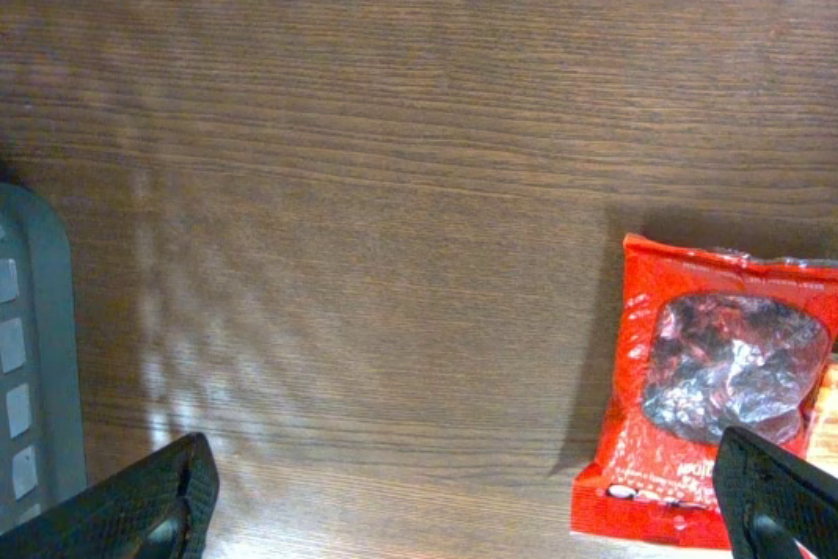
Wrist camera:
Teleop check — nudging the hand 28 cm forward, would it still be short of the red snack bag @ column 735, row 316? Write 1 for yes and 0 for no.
0
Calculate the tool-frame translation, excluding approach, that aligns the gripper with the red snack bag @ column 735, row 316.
0.127 m to the right / 0.051 m down.
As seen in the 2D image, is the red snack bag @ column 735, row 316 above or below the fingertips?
Above.
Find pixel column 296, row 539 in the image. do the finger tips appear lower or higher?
Higher.
